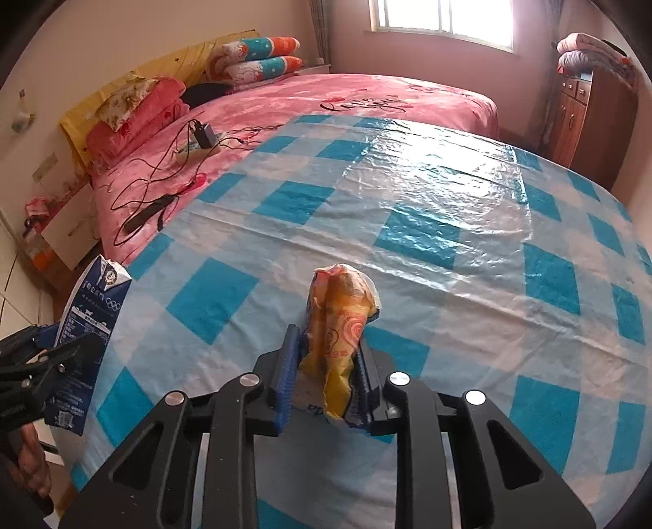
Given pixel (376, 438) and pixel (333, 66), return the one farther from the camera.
Pixel (333, 66)

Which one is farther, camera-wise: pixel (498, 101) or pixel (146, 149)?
Pixel (498, 101)

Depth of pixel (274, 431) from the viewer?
6.4 cm

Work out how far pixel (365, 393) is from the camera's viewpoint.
7.5 cm

